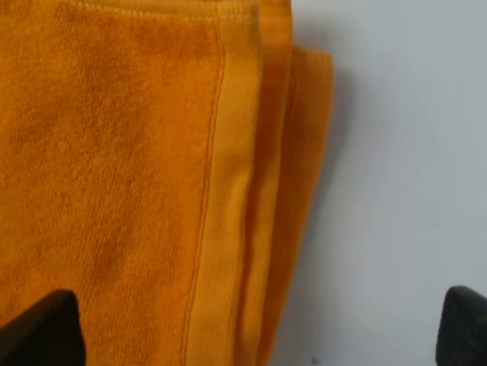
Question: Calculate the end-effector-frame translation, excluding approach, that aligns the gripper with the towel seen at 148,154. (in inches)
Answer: 1.6 in to the left, then 0.5 in up.

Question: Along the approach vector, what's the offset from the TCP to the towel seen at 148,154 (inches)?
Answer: ~3.2 in.

